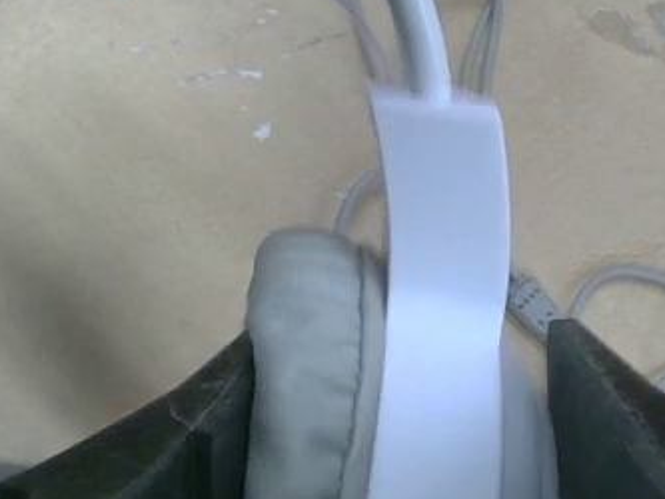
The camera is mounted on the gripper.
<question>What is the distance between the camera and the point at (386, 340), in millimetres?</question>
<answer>About 126mm.</answer>
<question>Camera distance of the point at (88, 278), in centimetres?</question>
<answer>About 31.5cm.</answer>
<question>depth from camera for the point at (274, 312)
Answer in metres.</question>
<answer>About 0.133m.</answer>
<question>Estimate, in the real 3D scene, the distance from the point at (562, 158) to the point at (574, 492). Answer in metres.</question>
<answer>About 0.246m.</answer>
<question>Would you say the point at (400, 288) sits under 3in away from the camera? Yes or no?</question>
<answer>No.</answer>
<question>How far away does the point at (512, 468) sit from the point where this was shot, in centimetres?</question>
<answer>About 12.4cm.</answer>
